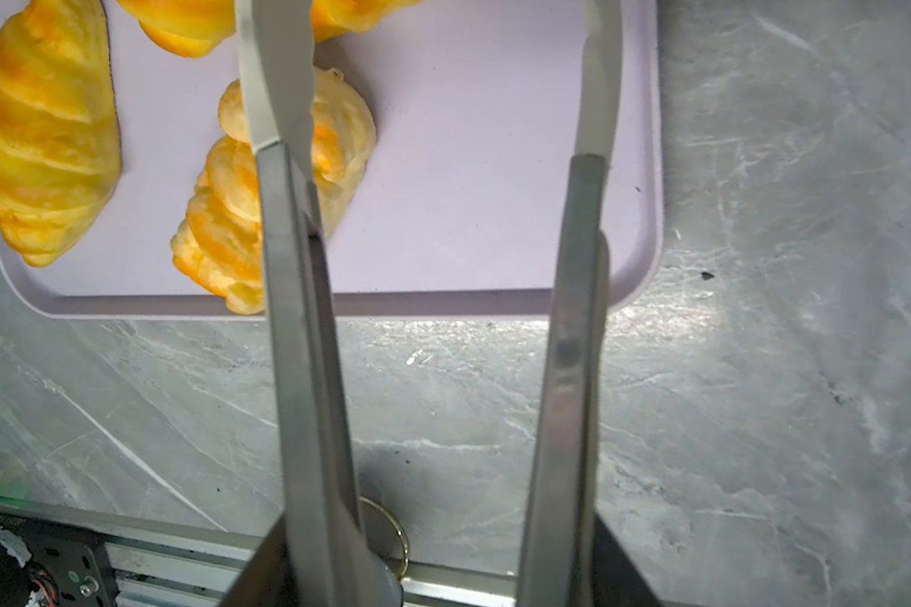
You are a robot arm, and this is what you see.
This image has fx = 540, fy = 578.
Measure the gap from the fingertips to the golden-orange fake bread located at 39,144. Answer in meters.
0.263 meters
